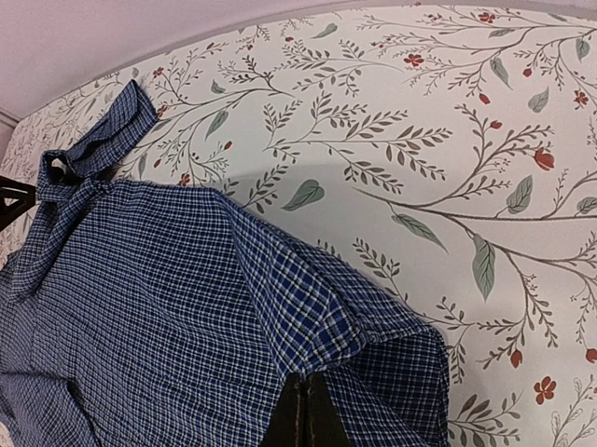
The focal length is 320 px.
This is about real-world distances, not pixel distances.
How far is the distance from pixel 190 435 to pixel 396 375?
163 mm

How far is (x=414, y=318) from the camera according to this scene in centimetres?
16.7

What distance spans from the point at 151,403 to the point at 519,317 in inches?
11.00

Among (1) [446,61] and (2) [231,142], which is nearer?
(1) [446,61]

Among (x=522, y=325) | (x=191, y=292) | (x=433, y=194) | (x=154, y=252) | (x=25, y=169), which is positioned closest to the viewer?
(x=522, y=325)

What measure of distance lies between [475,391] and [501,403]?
0.020 metres

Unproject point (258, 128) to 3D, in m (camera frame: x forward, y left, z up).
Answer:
(0.255, 0.034, 0.077)

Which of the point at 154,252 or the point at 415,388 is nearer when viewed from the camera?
the point at 415,388

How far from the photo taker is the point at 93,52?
387 millimetres

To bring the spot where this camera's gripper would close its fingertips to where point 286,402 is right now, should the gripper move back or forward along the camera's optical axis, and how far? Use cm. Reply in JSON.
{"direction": "back", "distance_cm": 2.0}

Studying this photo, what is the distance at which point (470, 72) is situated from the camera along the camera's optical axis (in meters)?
0.204

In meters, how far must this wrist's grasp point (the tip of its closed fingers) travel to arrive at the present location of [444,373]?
0.111

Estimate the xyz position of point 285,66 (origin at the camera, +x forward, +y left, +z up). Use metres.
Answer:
(0.266, 0.013, 0.141)

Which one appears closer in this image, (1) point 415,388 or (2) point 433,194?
(1) point 415,388

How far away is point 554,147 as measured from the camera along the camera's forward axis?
6.64 inches

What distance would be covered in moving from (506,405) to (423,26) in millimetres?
297

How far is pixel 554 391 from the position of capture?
0.131m

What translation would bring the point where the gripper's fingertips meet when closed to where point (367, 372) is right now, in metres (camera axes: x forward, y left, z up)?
(0.069, -0.037, -0.033)

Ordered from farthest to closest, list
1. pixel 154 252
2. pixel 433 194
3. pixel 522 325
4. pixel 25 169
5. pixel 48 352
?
pixel 25 169, pixel 48 352, pixel 154 252, pixel 433 194, pixel 522 325

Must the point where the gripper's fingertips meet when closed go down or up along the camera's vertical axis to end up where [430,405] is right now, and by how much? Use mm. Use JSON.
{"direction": "down", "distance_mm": 54}

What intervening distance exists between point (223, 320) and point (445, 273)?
15.0 centimetres

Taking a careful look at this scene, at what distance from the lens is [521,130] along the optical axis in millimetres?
180

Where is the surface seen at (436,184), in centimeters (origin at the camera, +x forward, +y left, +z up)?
(19.4, -8.9, 2.4)

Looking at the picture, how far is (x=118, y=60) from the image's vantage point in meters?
0.411

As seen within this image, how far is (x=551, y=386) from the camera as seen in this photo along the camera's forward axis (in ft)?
0.437

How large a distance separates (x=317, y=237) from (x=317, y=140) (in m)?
0.075

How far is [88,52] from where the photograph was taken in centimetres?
38.5
